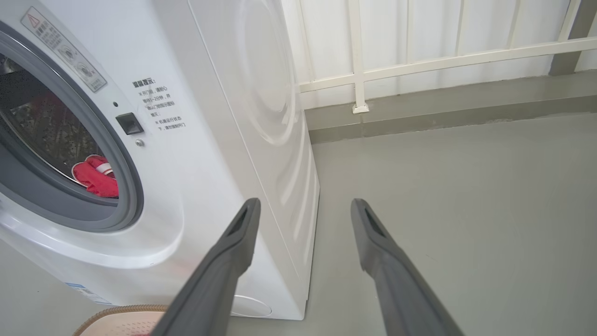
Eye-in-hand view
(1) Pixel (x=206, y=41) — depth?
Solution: 8.4 inches
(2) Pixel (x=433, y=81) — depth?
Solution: 41.1 inches
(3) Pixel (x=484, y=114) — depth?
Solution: 34.0 inches
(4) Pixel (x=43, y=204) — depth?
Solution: 14.7 inches
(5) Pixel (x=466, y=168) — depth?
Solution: 28.2 inches
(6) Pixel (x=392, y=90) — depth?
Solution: 43.0 inches
